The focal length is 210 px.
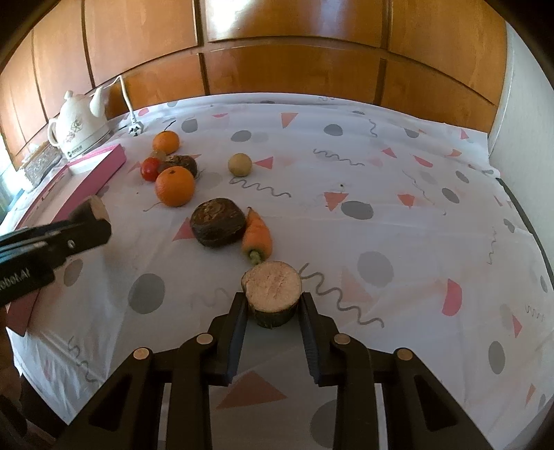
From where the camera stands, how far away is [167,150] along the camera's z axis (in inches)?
9.83

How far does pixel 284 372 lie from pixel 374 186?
0.642 ft

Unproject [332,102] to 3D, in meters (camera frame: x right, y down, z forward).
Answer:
(0.125, -0.286, 0.357)

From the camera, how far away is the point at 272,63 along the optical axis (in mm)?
326

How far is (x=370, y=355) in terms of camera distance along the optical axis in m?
0.06

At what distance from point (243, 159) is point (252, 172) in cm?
1.9

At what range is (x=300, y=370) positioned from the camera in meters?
0.10

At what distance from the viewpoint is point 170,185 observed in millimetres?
168

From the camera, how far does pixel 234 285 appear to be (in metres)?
0.13

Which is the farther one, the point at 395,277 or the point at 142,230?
the point at 142,230

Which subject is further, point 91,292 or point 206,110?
point 206,110

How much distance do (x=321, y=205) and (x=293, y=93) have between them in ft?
1.08

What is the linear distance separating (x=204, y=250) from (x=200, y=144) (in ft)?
0.65

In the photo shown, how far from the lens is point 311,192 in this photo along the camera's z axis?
0.642 feet

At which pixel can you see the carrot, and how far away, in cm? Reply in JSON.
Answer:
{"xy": [257, 232], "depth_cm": 14.3}

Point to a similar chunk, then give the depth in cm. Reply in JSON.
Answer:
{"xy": [271, 286], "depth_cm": 11.0}

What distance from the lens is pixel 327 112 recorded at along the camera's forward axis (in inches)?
13.06

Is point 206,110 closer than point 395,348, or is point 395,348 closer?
point 395,348

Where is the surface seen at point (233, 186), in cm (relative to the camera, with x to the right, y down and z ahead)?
(-3.8, -5.4, 20.6)
